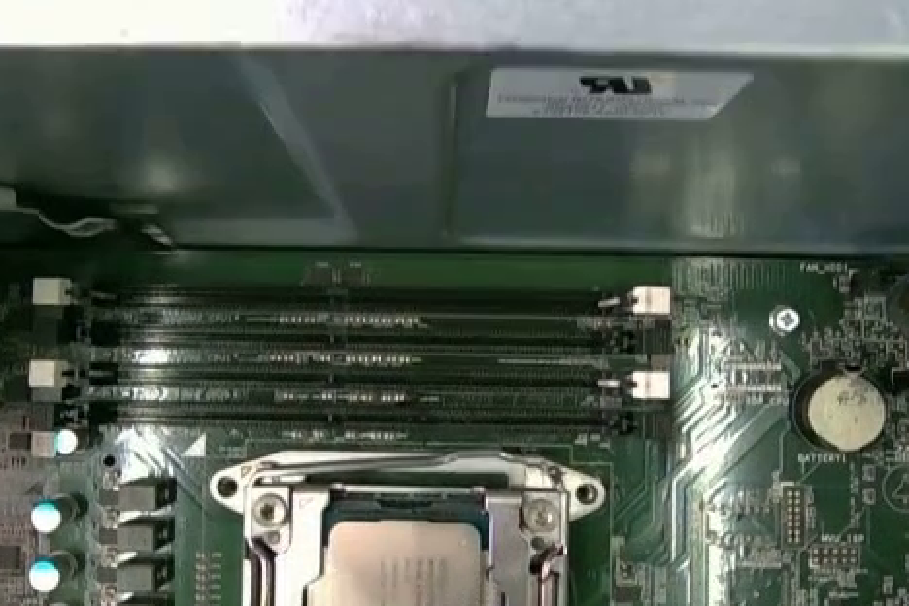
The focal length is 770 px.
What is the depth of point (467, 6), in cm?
5.5
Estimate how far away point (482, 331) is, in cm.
20.2
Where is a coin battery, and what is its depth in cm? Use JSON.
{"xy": [836, 406], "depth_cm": 19.7}
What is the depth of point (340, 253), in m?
0.21
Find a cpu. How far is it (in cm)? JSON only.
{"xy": [385, 585], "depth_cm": 19.3}
